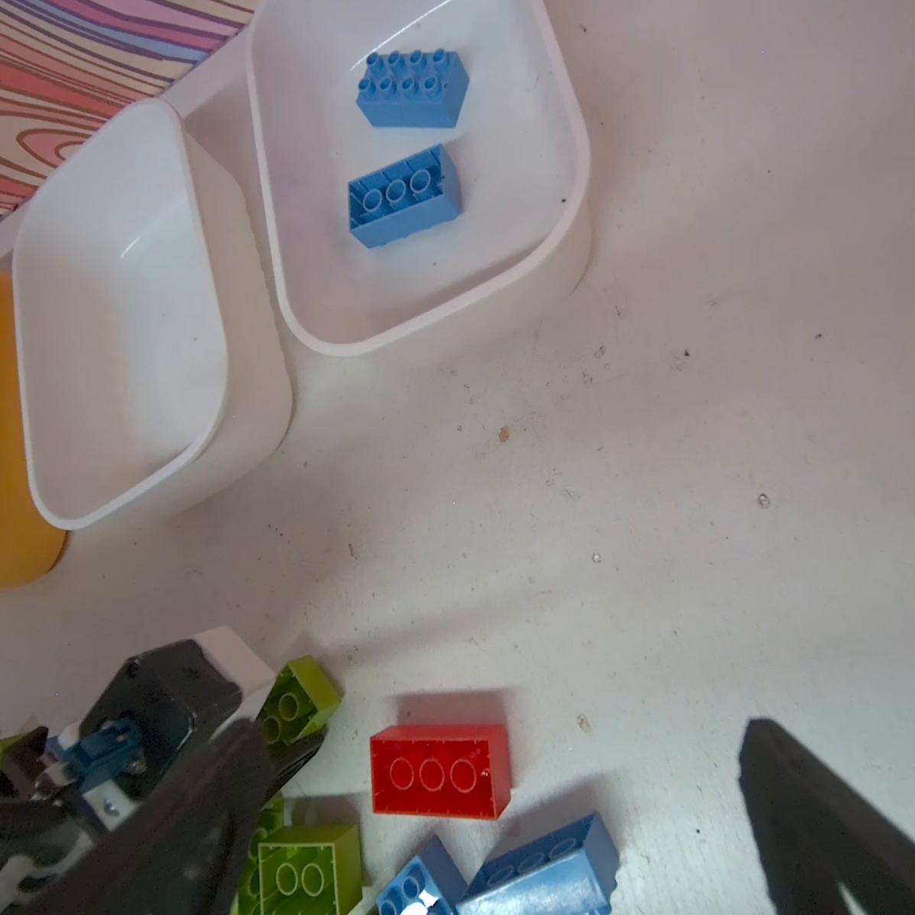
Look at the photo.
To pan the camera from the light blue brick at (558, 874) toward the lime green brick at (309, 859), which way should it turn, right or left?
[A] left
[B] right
[A]
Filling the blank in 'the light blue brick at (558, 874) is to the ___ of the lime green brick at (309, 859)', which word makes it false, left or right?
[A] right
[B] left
[B]
